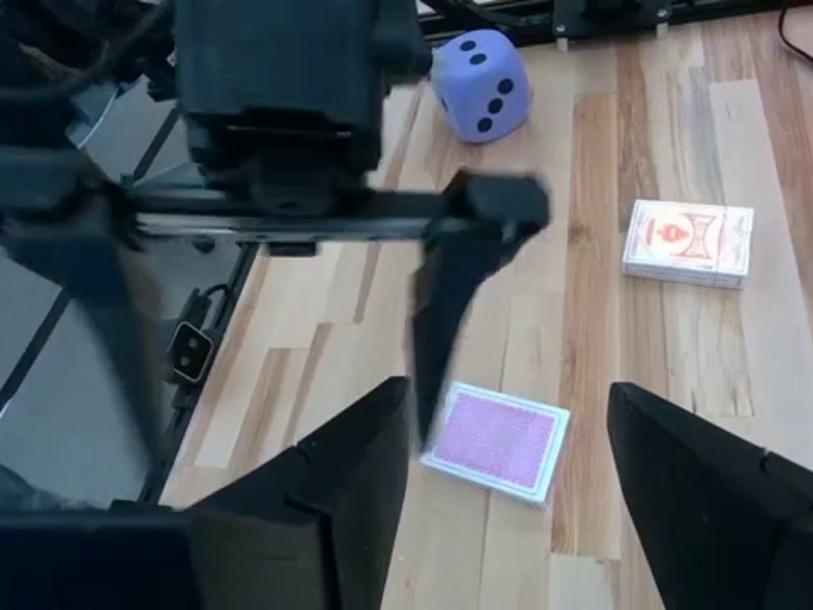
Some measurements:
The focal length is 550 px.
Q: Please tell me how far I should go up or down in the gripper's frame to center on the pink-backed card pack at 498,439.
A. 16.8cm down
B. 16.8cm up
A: A
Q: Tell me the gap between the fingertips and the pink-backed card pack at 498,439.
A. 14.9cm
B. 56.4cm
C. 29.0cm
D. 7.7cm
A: C
